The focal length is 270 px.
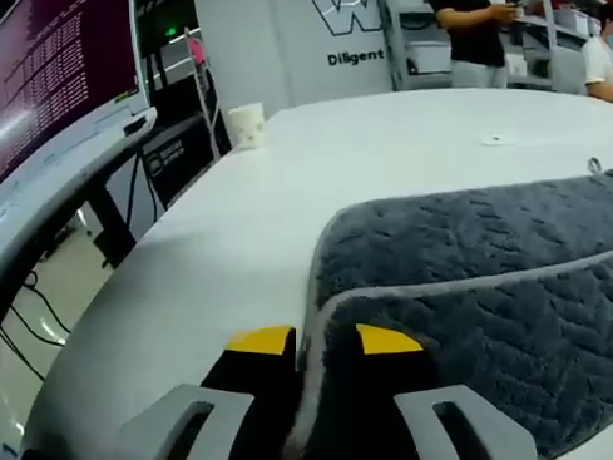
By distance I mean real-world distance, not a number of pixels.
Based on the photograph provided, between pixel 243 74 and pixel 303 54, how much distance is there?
1.948 feet

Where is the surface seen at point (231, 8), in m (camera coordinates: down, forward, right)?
(-1.985, 1.722, -0.730)

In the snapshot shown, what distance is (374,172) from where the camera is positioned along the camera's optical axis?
0.298 meters

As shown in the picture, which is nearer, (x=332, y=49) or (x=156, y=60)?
(x=332, y=49)

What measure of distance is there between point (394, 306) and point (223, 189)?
0.969ft

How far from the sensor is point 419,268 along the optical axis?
0.154 m

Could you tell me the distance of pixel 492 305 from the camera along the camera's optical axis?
0.116 m

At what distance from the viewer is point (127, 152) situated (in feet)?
0.482

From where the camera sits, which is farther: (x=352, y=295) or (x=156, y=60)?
(x=156, y=60)

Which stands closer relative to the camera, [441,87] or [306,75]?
[441,87]

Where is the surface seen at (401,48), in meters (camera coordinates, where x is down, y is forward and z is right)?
(-1.339, 1.544, 0.694)

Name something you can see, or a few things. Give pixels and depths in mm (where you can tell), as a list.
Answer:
- grey quilted towel (517, 287): 117 mm
- paper cup (248, 124): 472 mm
- white table (416, 161): 297 mm
- large monitor (52, 48)
- small white scrap (495, 139): 306 mm

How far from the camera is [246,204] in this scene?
11.88 inches

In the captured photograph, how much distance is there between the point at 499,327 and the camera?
10.4 cm

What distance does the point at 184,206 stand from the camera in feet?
1.144

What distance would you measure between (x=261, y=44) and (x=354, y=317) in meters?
2.498

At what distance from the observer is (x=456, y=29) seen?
86.6 cm

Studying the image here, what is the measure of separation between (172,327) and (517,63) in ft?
9.355
